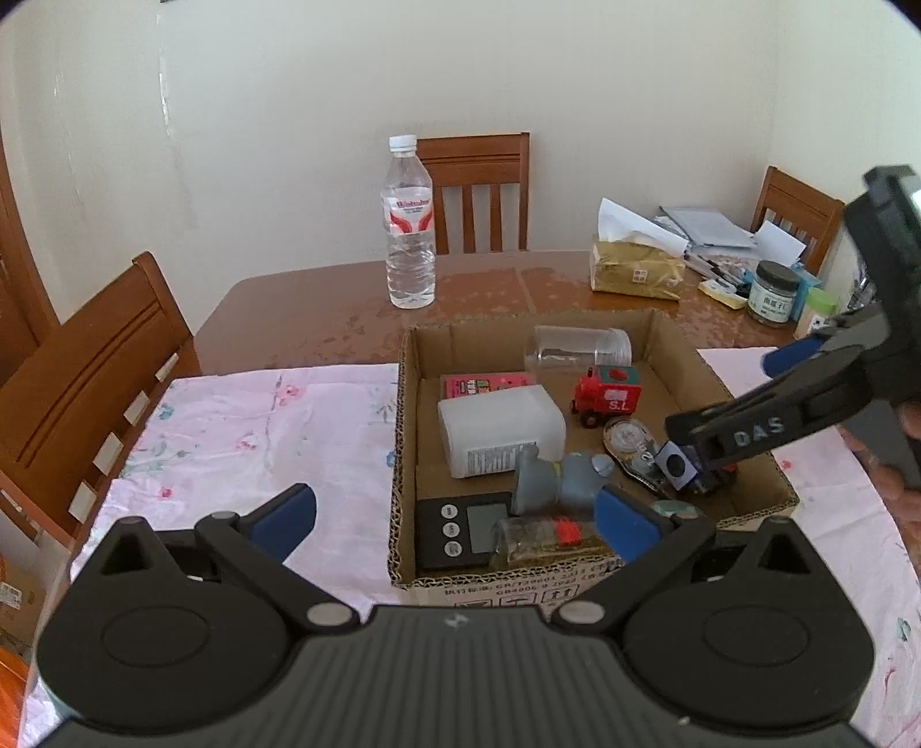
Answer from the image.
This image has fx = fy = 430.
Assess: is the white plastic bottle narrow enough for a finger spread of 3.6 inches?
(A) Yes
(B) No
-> A
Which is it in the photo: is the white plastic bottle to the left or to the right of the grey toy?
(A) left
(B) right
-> A
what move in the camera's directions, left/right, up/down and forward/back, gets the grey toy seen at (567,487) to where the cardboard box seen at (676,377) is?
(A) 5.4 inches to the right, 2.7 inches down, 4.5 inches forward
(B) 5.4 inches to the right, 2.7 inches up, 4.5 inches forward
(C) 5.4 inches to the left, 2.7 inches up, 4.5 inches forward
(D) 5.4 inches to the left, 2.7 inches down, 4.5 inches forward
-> B
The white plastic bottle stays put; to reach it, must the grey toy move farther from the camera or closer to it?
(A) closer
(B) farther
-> B
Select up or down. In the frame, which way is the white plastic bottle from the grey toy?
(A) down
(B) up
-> B
